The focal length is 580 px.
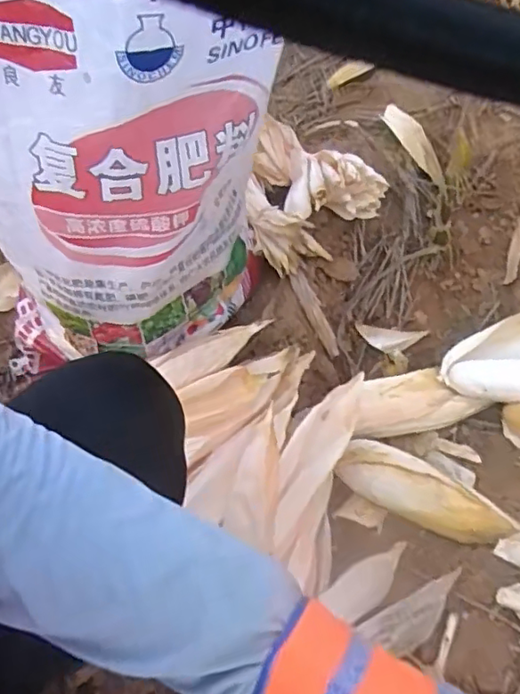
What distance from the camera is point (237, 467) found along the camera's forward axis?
734mm

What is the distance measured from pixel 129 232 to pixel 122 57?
7.76 inches

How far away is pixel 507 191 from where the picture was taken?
117.9cm

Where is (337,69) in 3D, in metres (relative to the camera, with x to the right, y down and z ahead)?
(0.196, -0.707, 1.410)

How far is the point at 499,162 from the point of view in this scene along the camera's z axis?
1.188 meters

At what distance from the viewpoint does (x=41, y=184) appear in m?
0.570

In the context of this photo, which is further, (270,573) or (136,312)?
(136,312)

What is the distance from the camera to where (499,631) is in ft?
2.337

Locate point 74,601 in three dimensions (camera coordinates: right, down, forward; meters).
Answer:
(-0.092, 0.123, 0.297)

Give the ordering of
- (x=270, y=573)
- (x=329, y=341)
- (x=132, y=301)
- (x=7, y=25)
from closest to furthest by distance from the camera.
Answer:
(x=270, y=573)
(x=7, y=25)
(x=132, y=301)
(x=329, y=341)

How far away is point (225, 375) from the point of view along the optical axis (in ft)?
2.623

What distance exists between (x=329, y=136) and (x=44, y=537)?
1.094 m

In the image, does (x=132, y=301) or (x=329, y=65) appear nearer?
(x=132, y=301)

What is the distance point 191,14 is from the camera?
1.485ft

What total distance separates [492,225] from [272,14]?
0.767m

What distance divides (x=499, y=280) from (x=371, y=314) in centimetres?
23.8

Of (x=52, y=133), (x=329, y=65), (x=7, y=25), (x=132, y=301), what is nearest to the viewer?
(x=7, y=25)

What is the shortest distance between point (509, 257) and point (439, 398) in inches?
14.92

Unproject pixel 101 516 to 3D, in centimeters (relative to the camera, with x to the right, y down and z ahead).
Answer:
(-8.3, 8.5, 30.8)

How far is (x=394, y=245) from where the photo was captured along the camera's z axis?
1.073 metres

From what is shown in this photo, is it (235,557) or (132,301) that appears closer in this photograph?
(235,557)

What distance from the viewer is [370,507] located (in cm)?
81.7

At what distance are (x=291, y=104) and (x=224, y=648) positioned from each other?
4.307 feet
